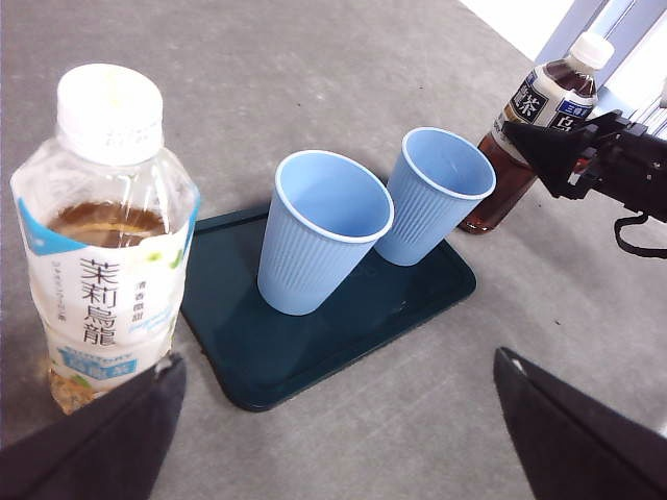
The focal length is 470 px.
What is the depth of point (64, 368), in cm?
23.0
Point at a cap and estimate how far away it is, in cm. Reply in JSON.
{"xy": [109, 106], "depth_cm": 14.5}
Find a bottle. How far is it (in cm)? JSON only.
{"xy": [107, 200], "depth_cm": 16.1}
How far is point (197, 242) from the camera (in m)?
0.386
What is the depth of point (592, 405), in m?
0.090
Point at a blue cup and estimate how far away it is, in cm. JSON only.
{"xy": [331, 208], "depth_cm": 36.5}
